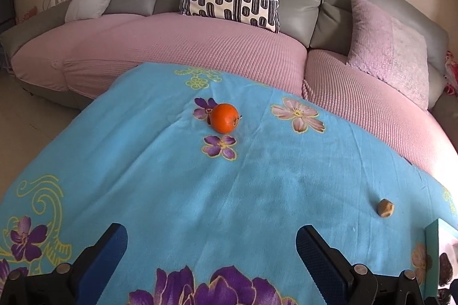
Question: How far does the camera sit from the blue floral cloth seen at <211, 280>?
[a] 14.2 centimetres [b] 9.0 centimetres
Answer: a

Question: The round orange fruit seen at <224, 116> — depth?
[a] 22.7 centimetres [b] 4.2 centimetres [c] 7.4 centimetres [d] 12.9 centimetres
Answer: a

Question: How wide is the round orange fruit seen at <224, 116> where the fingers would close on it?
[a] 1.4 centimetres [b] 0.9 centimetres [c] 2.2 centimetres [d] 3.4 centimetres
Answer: d

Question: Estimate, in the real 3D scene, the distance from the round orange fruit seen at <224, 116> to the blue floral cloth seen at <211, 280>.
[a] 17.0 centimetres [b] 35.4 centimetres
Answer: a

